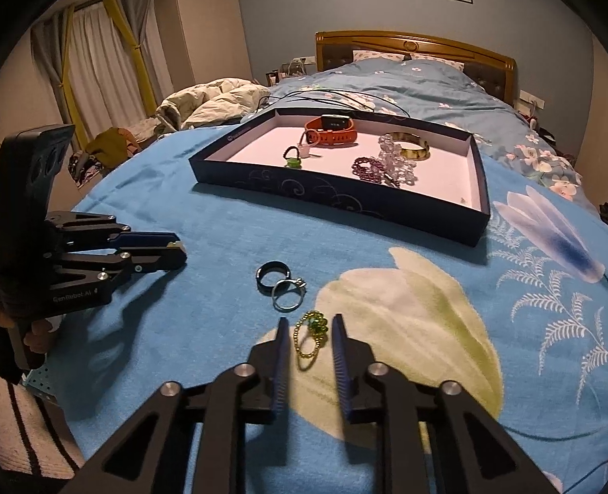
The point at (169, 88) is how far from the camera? 75.9 inches
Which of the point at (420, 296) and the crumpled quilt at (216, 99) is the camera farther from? the crumpled quilt at (216, 99)
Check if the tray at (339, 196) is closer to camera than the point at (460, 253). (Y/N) N
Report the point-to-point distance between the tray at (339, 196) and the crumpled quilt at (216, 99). 34.9 inches
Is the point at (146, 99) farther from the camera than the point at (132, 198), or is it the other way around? the point at (146, 99)
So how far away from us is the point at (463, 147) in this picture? 9.7 inches
